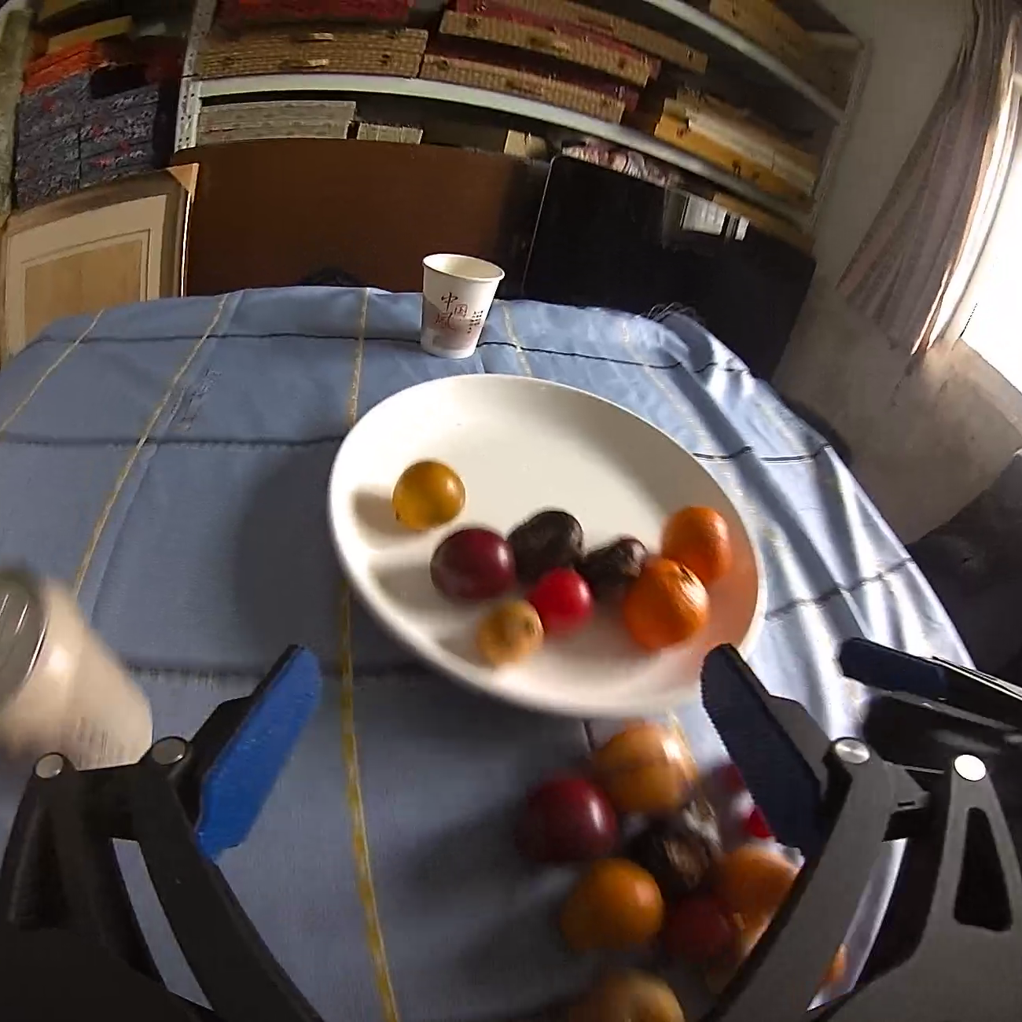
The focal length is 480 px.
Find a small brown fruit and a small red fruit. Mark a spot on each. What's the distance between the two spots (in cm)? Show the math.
Small brown fruit: at (509, 631), depth ~ 20.3 cm
Small red fruit: at (560, 600), depth ~ 21.8 cm
Gap in the image plane ~ 2.6 cm
Depth gap = 21.8 - 20.3 = 1.5 cm
Total distance = sqrt(gap in the image plane**2 + depth gap**2) = sqrt(2.6**2 + 1.5**2) = 3.0 cm
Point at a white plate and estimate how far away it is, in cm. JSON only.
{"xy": [439, 409], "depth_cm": 31.5}
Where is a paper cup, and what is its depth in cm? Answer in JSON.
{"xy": [460, 315], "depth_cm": 39.1}
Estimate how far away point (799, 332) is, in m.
1.39
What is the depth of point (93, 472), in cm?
23.1
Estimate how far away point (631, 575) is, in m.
0.23
